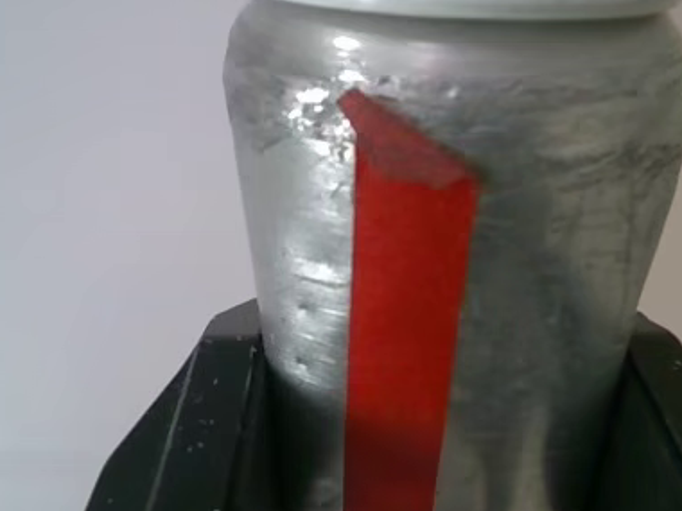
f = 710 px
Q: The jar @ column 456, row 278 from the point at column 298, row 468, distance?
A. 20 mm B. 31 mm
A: B
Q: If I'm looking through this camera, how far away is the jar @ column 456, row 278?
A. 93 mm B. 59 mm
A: B
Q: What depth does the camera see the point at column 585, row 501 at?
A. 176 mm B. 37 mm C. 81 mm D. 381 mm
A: C
